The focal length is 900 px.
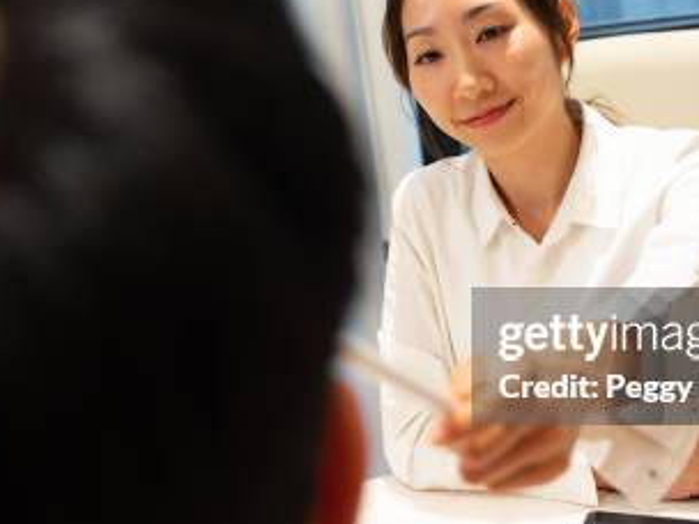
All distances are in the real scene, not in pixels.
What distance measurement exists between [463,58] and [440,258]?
13.2 inches

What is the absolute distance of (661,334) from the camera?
104 centimetres

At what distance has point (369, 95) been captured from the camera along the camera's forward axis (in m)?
2.25

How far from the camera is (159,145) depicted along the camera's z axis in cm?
22

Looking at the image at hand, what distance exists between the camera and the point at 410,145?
2397mm

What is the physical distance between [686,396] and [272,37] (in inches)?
36.5

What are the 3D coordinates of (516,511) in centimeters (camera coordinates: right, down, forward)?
(19, 28, 104)

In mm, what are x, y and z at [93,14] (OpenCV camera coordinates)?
(-64, -62, 223)

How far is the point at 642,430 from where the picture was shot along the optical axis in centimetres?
95

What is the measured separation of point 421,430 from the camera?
3.92 ft

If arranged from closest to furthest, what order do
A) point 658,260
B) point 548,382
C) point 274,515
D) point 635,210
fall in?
point 274,515 < point 548,382 < point 658,260 < point 635,210

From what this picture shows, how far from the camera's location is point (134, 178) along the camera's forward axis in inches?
8.4

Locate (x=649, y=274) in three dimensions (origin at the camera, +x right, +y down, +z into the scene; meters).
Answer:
(0.36, 0.01, 1.09)

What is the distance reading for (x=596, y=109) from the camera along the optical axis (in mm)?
1505

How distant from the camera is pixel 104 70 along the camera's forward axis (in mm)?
215

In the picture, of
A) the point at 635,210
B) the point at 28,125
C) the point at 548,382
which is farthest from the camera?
the point at 635,210

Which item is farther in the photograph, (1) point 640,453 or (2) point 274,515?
(1) point 640,453

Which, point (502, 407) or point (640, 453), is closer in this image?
point (502, 407)

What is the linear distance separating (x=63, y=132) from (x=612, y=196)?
125 cm

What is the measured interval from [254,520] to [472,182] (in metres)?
1.28

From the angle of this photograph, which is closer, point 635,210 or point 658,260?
point 658,260

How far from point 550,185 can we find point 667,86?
276 millimetres

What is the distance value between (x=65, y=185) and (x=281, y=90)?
2.9 inches
